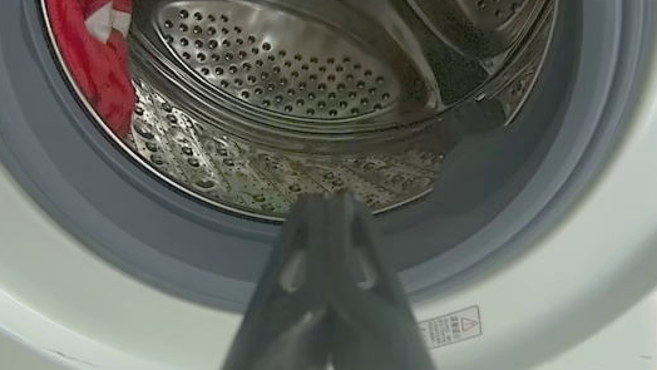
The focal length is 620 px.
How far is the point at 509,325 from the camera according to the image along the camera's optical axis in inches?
15.64

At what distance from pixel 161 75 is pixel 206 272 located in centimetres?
39.9

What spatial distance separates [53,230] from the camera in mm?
379

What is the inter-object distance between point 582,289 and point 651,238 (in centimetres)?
5.1

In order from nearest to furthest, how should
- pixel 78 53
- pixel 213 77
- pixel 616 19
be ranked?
pixel 616 19 → pixel 78 53 → pixel 213 77

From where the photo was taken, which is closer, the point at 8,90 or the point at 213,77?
the point at 8,90

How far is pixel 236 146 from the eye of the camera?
73.7cm

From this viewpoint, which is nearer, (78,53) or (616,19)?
(616,19)

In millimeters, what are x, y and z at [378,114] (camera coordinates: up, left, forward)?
(87, -61, 768)

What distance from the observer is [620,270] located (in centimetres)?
36.3

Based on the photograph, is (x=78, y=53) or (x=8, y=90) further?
(x=78, y=53)

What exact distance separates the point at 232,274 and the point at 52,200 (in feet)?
0.381

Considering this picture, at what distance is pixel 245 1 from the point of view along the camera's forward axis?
27.28 inches

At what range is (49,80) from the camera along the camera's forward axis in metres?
0.388

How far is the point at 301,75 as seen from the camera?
0.744 meters

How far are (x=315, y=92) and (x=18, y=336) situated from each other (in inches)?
17.80

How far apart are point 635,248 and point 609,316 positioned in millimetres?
45

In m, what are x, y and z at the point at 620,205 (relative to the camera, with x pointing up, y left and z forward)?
(-0.011, -0.163, 0.342)

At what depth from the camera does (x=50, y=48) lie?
39.6 centimetres

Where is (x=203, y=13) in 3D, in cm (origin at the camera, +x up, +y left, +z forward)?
(19.6, 14.3, 70.5)

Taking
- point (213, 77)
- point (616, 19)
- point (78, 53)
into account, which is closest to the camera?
point (616, 19)

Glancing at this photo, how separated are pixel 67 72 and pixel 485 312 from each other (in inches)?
12.49

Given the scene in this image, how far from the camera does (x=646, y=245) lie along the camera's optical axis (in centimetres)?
35.1
